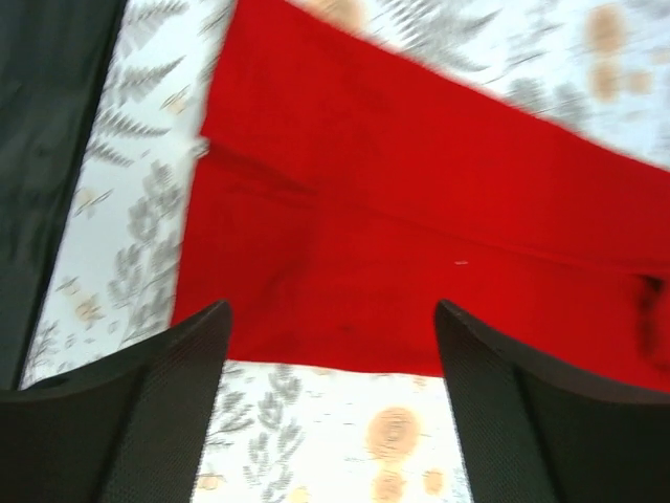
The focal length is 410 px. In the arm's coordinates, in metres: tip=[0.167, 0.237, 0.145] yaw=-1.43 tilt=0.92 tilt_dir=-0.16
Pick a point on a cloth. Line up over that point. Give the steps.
Cloth: at (363, 193)
Going straight down, the gripper lands at: (269, 285)
Offset right in the picture ≈ 0.062 m
Offset up in the picture ≈ 0.059 m
Picture right, in the arm's axes = (cos(yaw), sin(yaw)) = (cos(-1.43), sin(-1.43)) = (0.140, -0.990)
Picture up, in the arm's axes = (-sin(yaw), cos(yaw)) = (0.990, 0.140)
Move = offset right × picture right + offset up × picture up = 0.062 × (0.140, -0.990) + 0.059 × (0.990, 0.140) = (0.067, -0.053) m
New position = tip + move = (0.167, 0.237) + (0.067, -0.053) = (0.234, 0.184) m
Length of the move = √(0.067² + (-0.053)²) = 0.085 m
Lined up already (within 0.02 m)? 0.085 ≥ 0.02, so no
